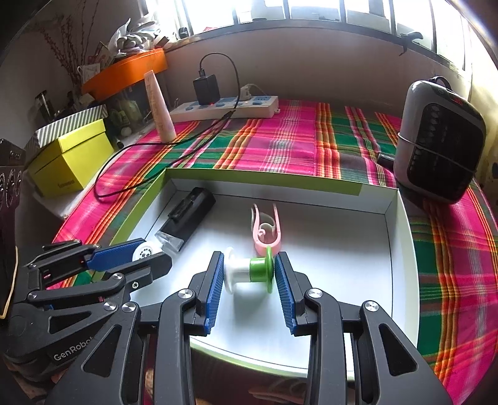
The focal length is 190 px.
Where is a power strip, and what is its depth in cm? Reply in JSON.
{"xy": [260, 106], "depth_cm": 32.2}
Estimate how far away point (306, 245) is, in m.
0.15
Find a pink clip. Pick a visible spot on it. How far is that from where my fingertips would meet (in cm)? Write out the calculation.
Where the fingertips would meet: at (249, 261), depth ≈ 12.9 cm
Pink clip: at (265, 231), depth ≈ 14.9 cm
Forward = object depth - fingertip depth = 14.9 - 12.9 = 2.0 cm
Right of the fingertips ≈ 1.3 cm
Down from the fingertips ≈ -1.9 cm
Straight-line distance = √(forward² + right² + down²) = √(2.0² + 1.3² + (-1.9)²) = 3.0 cm
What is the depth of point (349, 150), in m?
0.23
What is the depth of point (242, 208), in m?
0.19
